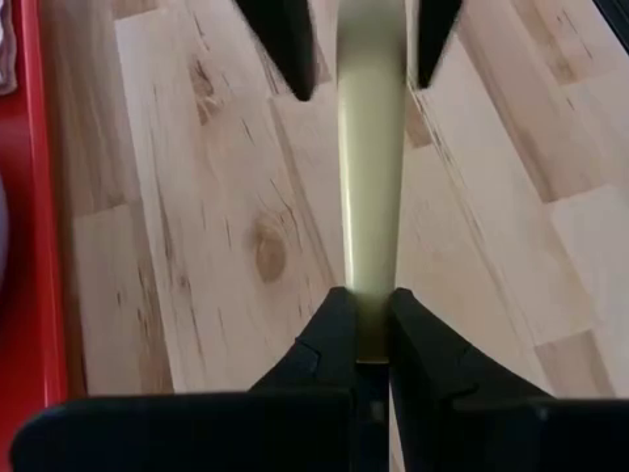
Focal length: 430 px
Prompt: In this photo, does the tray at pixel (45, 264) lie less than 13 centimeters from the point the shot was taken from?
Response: No.

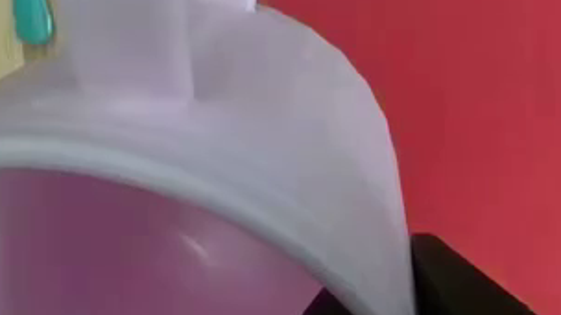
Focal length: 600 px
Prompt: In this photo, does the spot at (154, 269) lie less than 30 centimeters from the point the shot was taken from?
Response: Yes.

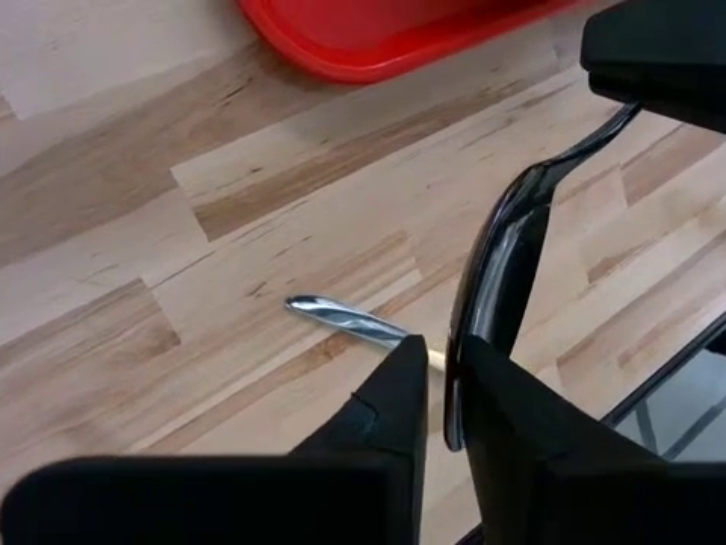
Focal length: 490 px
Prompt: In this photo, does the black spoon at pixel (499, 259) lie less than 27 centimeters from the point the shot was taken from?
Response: Yes.

